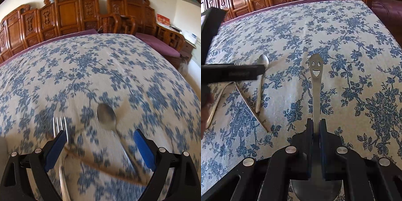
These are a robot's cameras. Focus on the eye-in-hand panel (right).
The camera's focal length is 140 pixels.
From this vantage point, how far off is the surface at (303, 178)?
(A) 11 cm
(B) 5 cm
(C) 7 cm
(D) 16 cm
(C)
What distance separates the surface at (349, 77) from the camera?
(A) 42 cm
(B) 22 cm
(B)
Depth reading at the surface at (397, 34)?
(A) 59 cm
(B) 113 cm
(A)
From this vantage point, how far off is the surface at (344, 168)?
(A) 3 cm
(B) 14 cm
(C) 7 cm
(C)
Which has the larger depth value, the surface at (302, 75) or the surface at (345, 142)?
(A) the surface at (302, 75)
(B) the surface at (345, 142)
(A)
Camera-to-surface at (303, 65) range?
(A) 27 cm
(B) 39 cm
(A)
How much is the distance from the surface at (302, 75) to the surface at (344, 168)?
(A) 20 cm
(B) 35 cm
(A)
